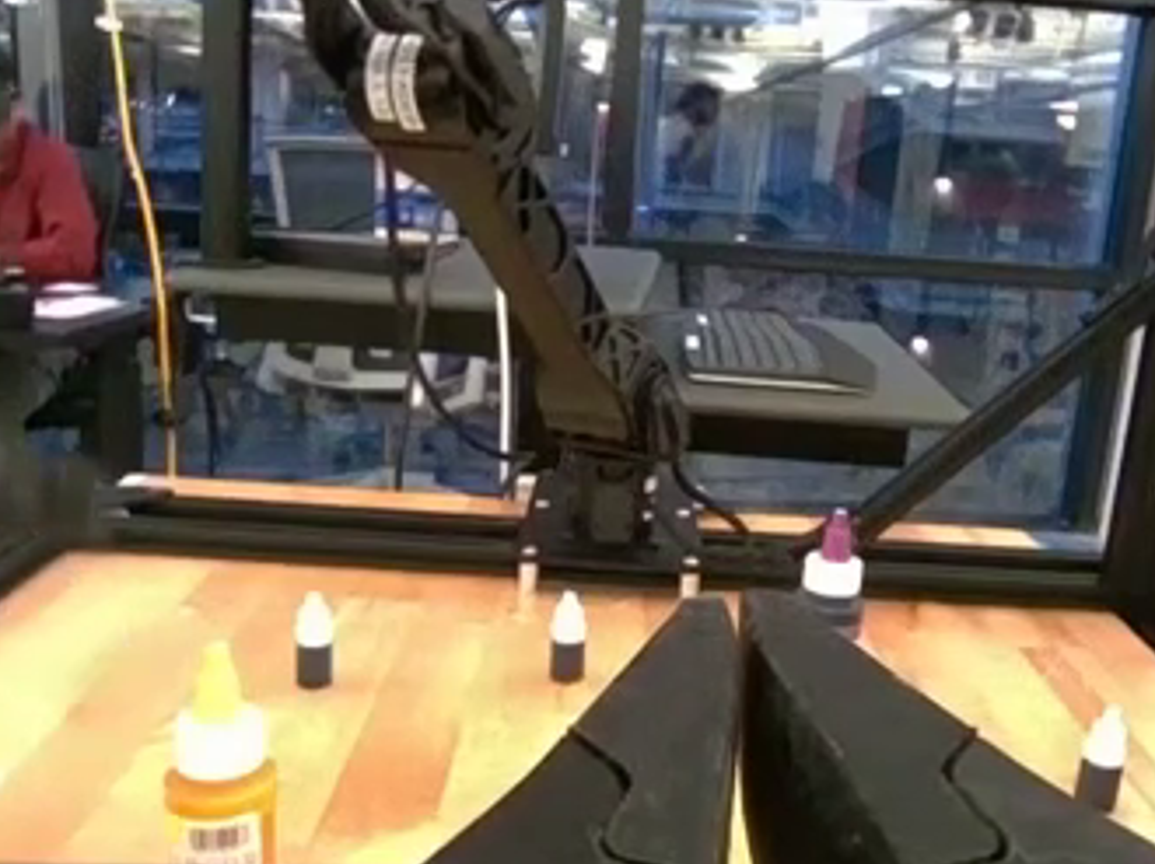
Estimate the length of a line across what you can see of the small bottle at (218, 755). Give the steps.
Actual size ≈ 2.7 cm
Edges: (176, 755), (267, 755)
Apparent size = 267 - 176 = 91 px
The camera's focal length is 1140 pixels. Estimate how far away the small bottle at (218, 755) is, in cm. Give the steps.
Depth = focal length * actual size / apparent size = 1140 * 2.7 / 91 = 33.8 cm
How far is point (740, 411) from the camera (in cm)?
114.5
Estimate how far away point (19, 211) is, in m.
2.535
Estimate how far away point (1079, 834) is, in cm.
6.2
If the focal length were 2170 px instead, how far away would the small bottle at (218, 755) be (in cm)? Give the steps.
Depth = focal length * actual size / apparent size = 2170 * 2.7 / 91 = 64.4 cm
